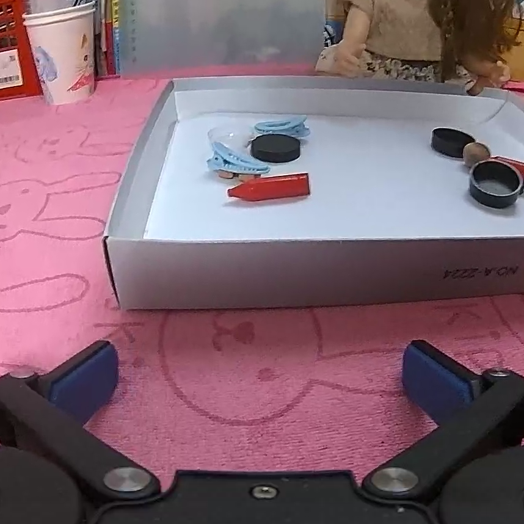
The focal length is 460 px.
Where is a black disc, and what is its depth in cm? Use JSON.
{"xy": [276, 149], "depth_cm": 28.9}
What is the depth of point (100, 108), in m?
0.398
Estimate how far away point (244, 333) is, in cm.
17.3
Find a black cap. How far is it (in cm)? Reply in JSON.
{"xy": [496, 184], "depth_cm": 26.2}
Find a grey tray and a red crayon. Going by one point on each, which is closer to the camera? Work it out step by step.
Grey tray: pixel (388, 274), depth ≈ 17.1 cm
Red crayon: pixel (270, 187), depth ≈ 24.7 cm
Depths: 17.1 < 24.7
Closer to the camera: grey tray
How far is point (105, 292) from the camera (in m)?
0.191
